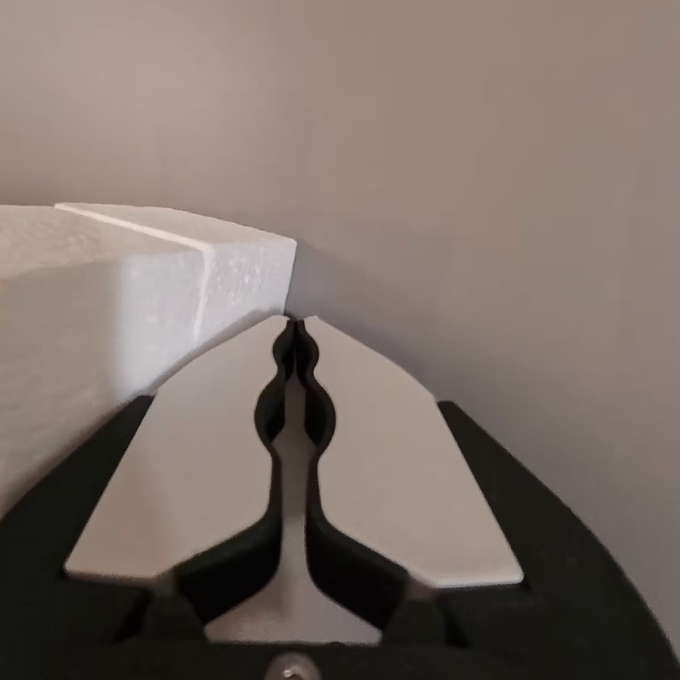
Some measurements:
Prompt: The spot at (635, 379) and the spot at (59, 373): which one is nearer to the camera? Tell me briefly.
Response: Looks like the spot at (59, 373).

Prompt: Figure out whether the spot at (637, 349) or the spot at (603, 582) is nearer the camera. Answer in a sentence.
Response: The spot at (603, 582) is the nearer one.

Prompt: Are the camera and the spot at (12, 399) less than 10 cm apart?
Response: Yep.

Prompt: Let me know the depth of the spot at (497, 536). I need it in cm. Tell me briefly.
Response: Around 7.3 cm.

